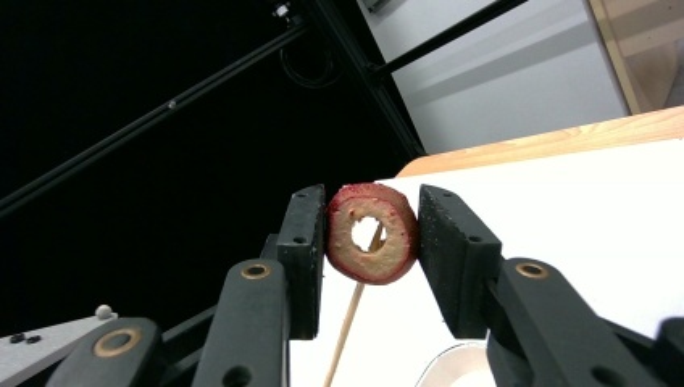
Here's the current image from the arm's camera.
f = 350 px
Which one is more in the foreground, the spot at column 417, row 173 or the spot at column 596, row 68? Answer: The spot at column 417, row 173
Is the spot at column 116, row 33 out past 2 ft from the camera? Answer: Yes
Which of these is closer to the viewer: the spot at column 50, row 52 or the spot at column 313, row 131? Answer: The spot at column 50, row 52
Depth to the spot at column 455, row 147, please. Answer: About 5.8 ft
